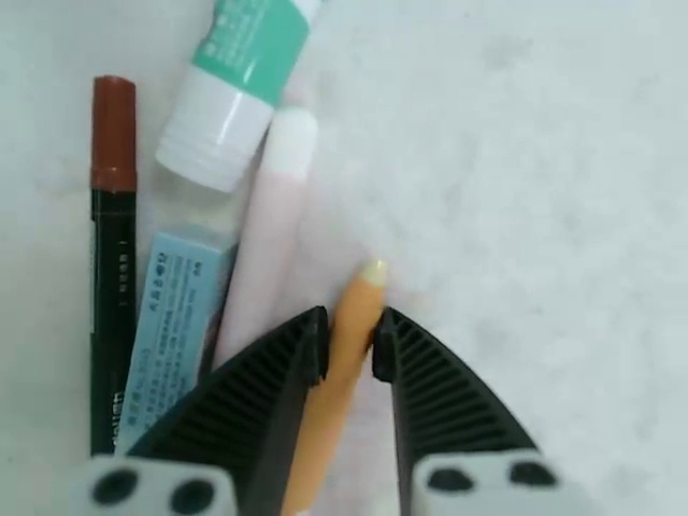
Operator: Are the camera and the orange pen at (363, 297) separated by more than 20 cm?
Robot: Nope.
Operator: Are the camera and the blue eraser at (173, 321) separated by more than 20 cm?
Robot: Nope.
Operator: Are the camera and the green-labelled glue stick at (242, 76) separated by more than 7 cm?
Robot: Yep.
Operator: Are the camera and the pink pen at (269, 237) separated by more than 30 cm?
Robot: Nope.
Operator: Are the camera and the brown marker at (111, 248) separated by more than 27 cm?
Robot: Nope.
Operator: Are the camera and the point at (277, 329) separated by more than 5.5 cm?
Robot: Yep.
